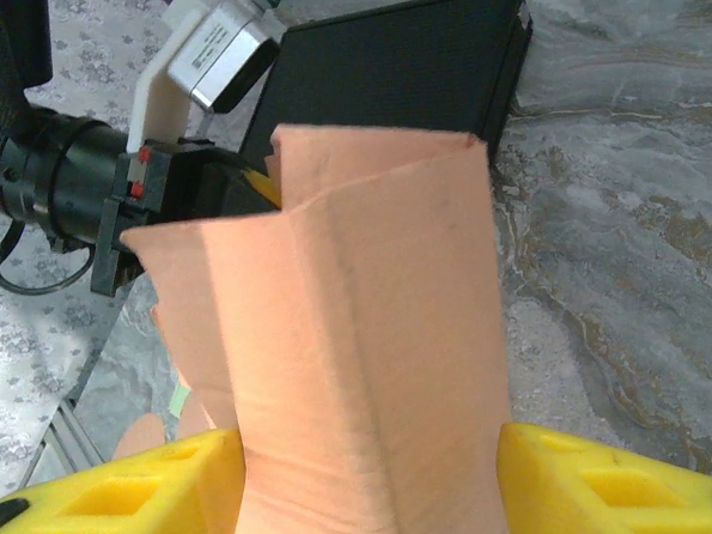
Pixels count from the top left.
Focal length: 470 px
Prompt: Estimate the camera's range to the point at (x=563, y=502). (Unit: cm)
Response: ~6.3 cm

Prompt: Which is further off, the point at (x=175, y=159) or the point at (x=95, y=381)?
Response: the point at (x=95, y=381)

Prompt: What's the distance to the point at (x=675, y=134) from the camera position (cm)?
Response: ~34.0 cm

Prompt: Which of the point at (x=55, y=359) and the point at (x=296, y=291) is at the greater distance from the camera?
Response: the point at (x=55, y=359)

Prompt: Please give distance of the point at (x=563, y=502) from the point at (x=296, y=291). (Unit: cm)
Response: ~5.0 cm

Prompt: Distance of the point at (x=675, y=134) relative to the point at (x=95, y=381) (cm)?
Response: ~78.6 cm

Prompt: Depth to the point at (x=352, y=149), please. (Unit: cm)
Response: ~8.3 cm

